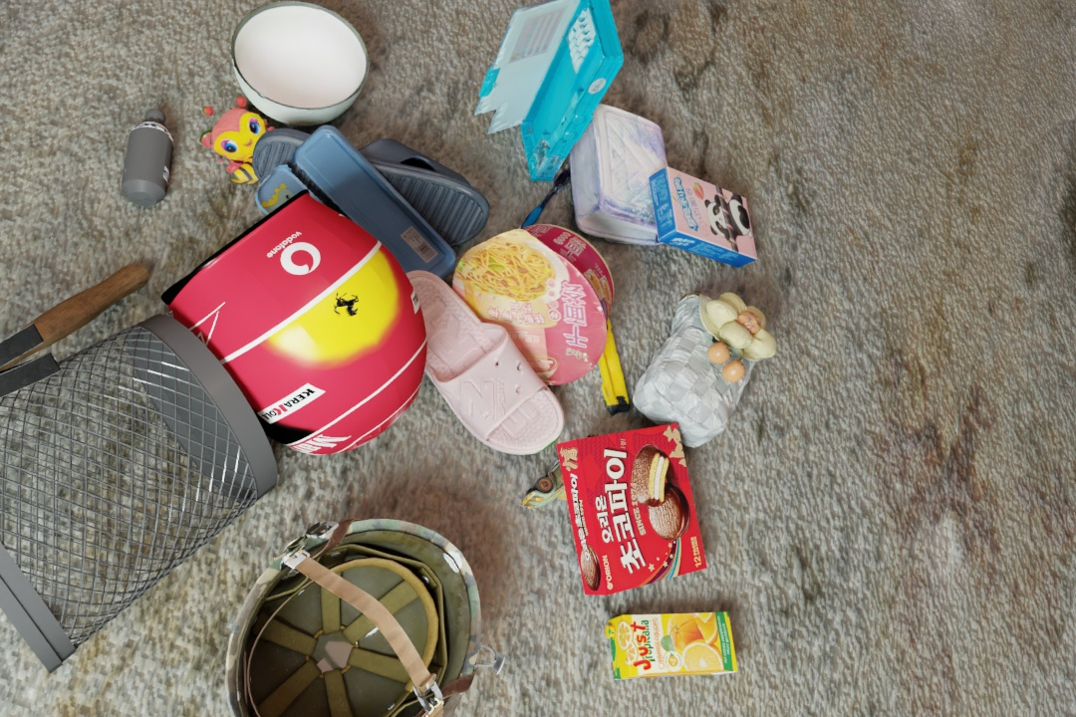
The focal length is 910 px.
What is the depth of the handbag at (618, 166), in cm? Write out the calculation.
Edge pixels: (617, 107), (617, 242)
Physical size across the view ≈ 16.5 cm
Apparent size = 242 − 107 = 135 px
Depth = focal length × physical size ÷ apparent size = 910 × 16.5 ÷ 135 = 111.2 cm
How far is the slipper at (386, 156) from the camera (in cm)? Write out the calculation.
Edge pixels: (262, 136), (488, 217)
Physical size across the view ≈ 26.7 cm
Apparent size = √((488 − 262)² + (217 − 136)²) = 240 px
Depth = focal length × physical size ÷ apparent size = 910 × 26.7 ÷ 240 = 101.2 cm
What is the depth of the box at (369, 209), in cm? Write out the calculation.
Edge pixels: (308, 136), (446, 279)
Physical size across the view ≈ 21.0 cm
Apparent size = √((446 − 308)² + (279 − 136)²) = 199 px
Depth = focal length × physical size ÷ apparent size = 910 × 21.0 ÷ 199 = 96.0 cm
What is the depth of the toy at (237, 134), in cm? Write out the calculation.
Edge pixels: (208, 131), (257, 181)
Physical size across the view ≈ 7.9 cm
Apparent size = √((257 − 208)² + (181 − 131)²) = 70 px
Depth = focal length × physical size ÷ apparent size = 910 × 7.9 ÷ 70 = 102.7 cm
